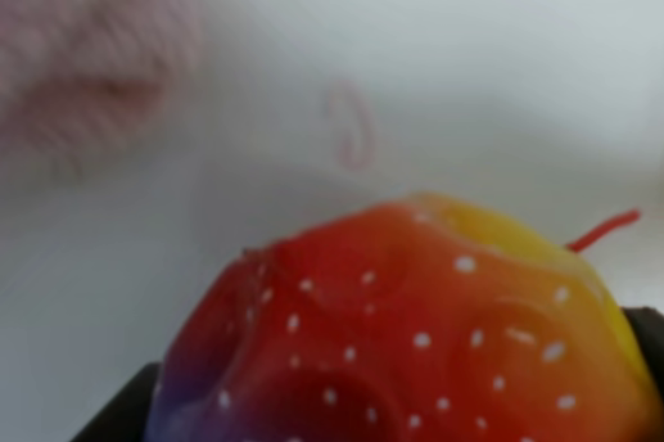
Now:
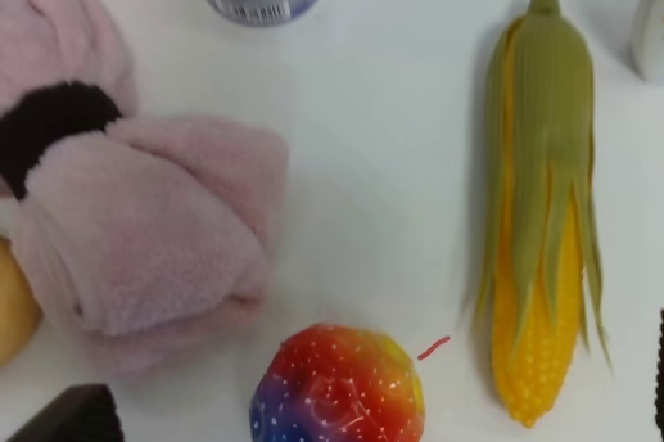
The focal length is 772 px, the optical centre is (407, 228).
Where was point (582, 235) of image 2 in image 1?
out of view
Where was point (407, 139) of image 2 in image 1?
out of view
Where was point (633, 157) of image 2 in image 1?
out of view
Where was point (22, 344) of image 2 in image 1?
out of view
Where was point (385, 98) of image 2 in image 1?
out of view
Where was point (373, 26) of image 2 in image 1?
out of view
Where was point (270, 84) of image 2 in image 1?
out of view
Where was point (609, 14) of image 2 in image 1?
out of view
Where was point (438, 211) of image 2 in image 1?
out of view
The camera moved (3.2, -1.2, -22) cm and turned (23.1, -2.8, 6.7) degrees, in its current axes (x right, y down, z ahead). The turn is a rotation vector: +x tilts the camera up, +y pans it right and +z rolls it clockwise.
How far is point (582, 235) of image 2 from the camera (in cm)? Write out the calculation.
Same point in image 1: out of view, so can't triangulate
Estimated depth ~ 31.1 cm
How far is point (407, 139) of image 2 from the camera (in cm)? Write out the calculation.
Same point in image 1: out of view, so can't triangulate
Estimated depth ~ 36.6 cm
